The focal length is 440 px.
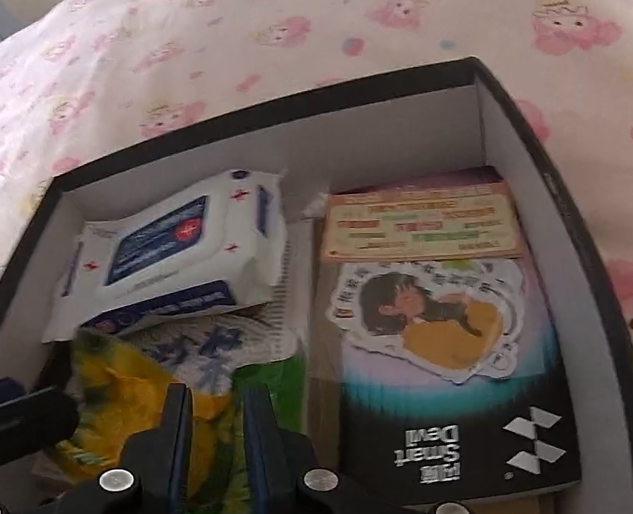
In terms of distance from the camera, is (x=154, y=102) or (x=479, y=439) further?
(x=154, y=102)

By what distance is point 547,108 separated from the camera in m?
0.260

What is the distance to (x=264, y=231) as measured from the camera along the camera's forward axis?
223mm

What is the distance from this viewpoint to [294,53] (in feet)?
1.506

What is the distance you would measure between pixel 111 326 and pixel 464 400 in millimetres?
189

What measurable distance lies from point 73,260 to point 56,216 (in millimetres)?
38

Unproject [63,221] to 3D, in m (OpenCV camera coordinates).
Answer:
(-0.179, -0.028, 0.275)

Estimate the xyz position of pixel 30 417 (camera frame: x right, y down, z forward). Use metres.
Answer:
(-0.089, 0.051, 0.109)

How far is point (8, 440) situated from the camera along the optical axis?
99 millimetres

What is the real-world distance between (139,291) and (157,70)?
438mm

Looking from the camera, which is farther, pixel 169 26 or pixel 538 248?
pixel 169 26

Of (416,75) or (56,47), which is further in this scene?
(56,47)

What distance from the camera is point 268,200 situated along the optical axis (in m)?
0.241

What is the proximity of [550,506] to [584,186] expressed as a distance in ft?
0.554

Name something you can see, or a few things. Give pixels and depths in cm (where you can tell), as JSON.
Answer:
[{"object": "box", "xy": [583, 263], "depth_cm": 13.5}, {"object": "snack packet", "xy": [213, 457]}, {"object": "cartoon sticker", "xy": [440, 358], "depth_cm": 18.5}]

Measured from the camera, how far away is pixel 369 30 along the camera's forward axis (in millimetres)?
428

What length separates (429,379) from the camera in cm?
18.0

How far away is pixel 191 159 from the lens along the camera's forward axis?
0.860ft
